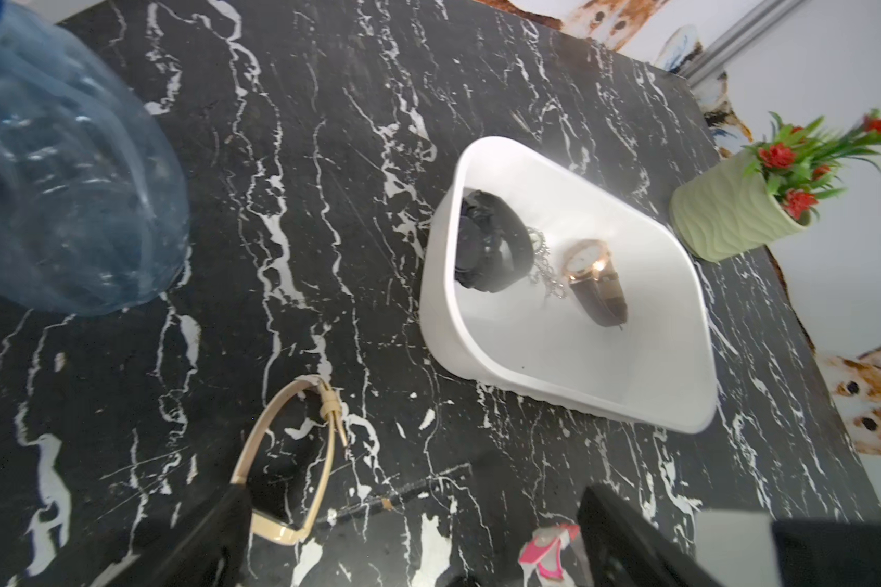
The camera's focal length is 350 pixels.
**Tell me the sideways offset of the beige watch @ (588, 269) relative to the end effector. Measure in millimeters. No need to be exact.**
150 right

**How far ahead of your fingertips is the beige watch @ (588, 269), counting only the way the gripper faces? Measure in millimeters. No need to be exact. Number only.**
221

